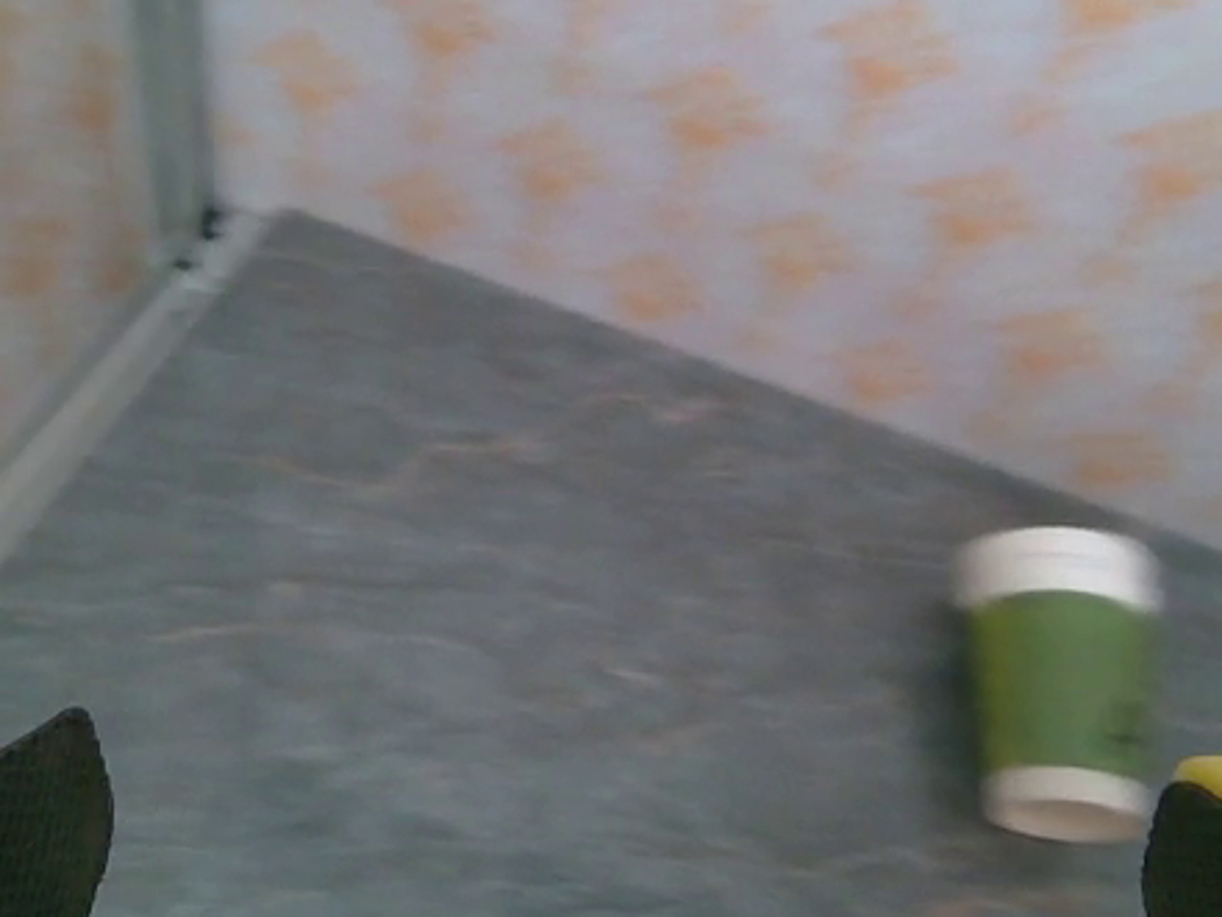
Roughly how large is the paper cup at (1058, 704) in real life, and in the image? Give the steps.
Physical size ≈ 14.2 cm
Edge pixels: (1058, 529), (1058, 840)
Size in pixels = 840 - 529 = 311 px
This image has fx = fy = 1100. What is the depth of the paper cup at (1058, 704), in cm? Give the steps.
Depth = focal length × physical size / size in pixels = 1100 × 14.2 / 311 = 50.2 cm
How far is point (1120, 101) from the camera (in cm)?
48.4
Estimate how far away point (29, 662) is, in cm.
46.7
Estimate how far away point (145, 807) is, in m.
0.44
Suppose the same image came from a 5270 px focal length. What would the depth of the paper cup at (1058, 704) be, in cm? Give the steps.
Depth = focal length × physical size / size in pixels = 5270 × 14.2 / 311 = 240.6 cm
